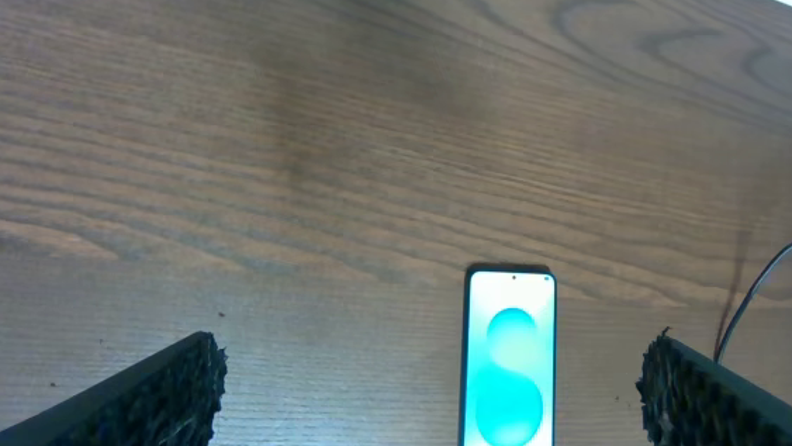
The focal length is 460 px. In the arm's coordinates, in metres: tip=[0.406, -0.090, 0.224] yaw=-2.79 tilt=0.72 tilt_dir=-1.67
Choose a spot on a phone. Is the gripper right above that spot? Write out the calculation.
Phone: at (507, 421)
Spot straight below the gripper: (312, 303)
Offset right in the picture ≈ 0.144 m
Offset up in the picture ≈ -0.085 m
Picture right, in the arm's axes = (cos(yaw), sin(yaw)) = (cos(-2.79), sin(-2.79)) = (-0.939, -0.344)
Picture up, in the arm's axes = (-sin(yaw), cos(yaw)) = (0.344, -0.939)
Move = offset right × picture right + offset up × picture up = 0.144 × (-0.939, -0.344) + (-0.085) × (0.344, -0.939) = (-0.164, 0.030) m
New position = tip + move = (0.406, -0.090) + (-0.164, 0.030) = (0.242, -0.060) m
Length of the move = √((-0.164)² + 0.030²) = 0.167 m
Lined up (within 0.02 m)? 0.167 ≥ 0.02, so no
